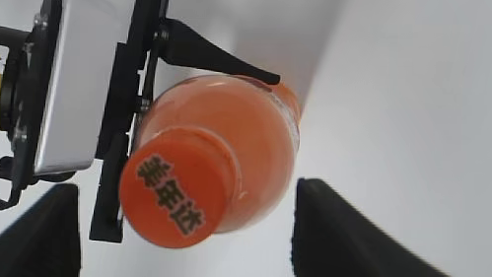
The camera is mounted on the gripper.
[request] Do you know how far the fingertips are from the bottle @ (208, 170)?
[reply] 13 millimeters.
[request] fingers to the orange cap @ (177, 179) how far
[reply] 10 millimeters.
